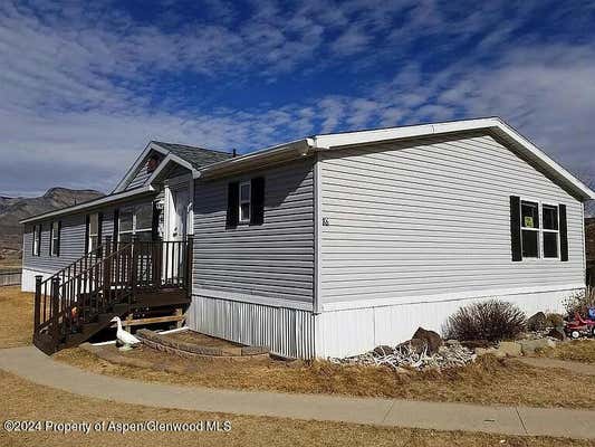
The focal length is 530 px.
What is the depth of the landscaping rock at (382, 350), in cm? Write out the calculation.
Opposite edges: (372, 351), (393, 350)
Physical size ≈ 35.2 cm
Size in the image = sqrt((393 - 372)^2 + (351 - 350)^2) = 21 px
Depth = focal length * physical size / size in the image = 530 * 35.2 / 21 = 888.4 cm
